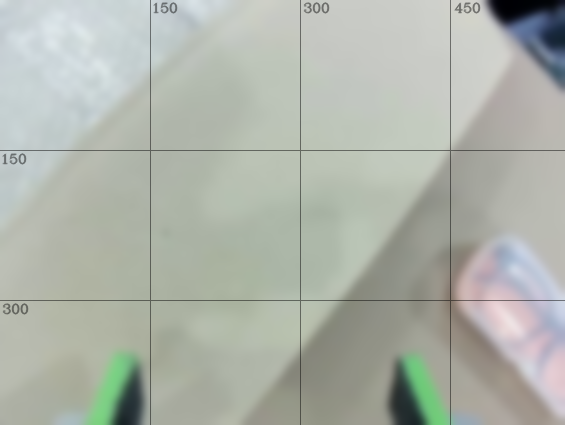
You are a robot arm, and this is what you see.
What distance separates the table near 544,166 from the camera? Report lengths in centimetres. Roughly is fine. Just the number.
31
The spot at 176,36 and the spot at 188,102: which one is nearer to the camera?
spot at 188,102
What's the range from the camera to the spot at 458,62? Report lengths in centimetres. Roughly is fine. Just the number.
23
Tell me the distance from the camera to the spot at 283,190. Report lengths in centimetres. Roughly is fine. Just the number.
18
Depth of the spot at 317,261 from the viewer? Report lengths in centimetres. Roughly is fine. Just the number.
20
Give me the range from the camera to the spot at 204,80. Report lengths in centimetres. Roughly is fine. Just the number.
16
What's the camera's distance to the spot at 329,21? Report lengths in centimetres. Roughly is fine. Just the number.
18
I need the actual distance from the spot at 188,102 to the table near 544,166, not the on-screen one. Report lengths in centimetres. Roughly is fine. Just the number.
28
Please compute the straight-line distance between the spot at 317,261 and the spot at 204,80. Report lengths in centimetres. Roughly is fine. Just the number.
9
